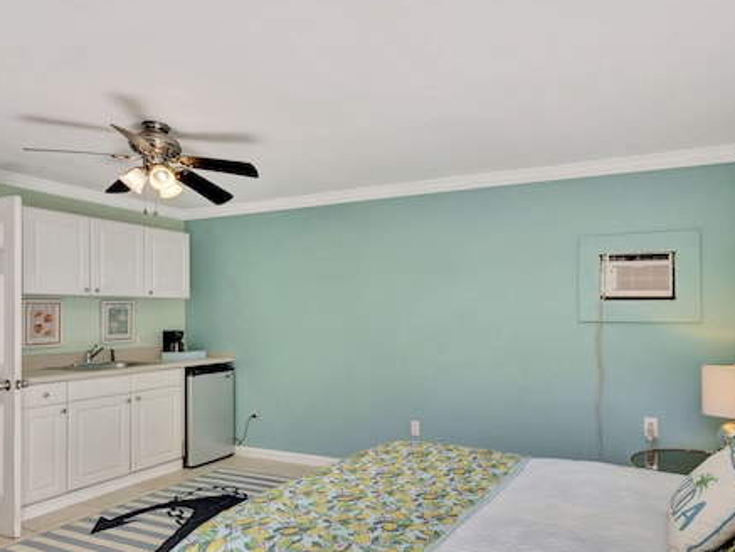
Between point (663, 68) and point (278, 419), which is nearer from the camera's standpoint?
point (663, 68)

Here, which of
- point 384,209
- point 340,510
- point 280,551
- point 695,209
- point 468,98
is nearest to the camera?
point 280,551

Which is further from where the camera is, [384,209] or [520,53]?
[384,209]

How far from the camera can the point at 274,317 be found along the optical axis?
5.23m

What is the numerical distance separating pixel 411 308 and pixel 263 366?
1.64 meters

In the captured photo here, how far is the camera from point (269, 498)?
7.44ft

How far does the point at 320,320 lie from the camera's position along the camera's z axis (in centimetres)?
498

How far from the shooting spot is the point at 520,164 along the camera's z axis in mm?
3829

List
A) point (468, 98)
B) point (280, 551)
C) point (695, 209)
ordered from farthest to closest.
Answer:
1. point (695, 209)
2. point (468, 98)
3. point (280, 551)

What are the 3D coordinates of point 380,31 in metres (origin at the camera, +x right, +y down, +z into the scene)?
(0.05, -0.90, 2.03)

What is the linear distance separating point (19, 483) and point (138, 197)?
247cm

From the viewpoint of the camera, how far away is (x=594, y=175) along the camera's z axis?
3.76m

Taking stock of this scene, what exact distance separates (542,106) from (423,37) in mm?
957

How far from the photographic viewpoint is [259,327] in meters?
5.32

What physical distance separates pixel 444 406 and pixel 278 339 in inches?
67.9

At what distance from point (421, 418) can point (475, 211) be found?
1.70m

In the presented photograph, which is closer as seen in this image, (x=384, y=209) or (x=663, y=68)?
(x=663, y=68)

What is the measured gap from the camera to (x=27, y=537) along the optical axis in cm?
362

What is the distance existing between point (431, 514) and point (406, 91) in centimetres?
185

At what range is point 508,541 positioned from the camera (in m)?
1.78

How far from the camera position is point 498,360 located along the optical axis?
4113mm

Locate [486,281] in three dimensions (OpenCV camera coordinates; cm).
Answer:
(92, 4, 418)

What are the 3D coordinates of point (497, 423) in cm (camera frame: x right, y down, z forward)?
(98, 111, 410)
